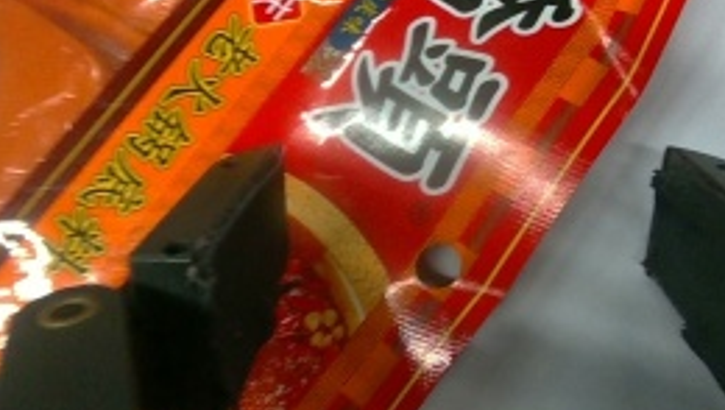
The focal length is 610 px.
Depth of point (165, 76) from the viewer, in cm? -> About 14.0 cm from the camera.
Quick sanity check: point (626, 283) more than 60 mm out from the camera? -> yes
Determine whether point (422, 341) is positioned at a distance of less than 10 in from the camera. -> yes
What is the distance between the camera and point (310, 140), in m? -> About 0.129 m.
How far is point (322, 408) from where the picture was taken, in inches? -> The depth is 4.8 in.
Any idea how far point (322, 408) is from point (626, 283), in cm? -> About 6.6 cm.
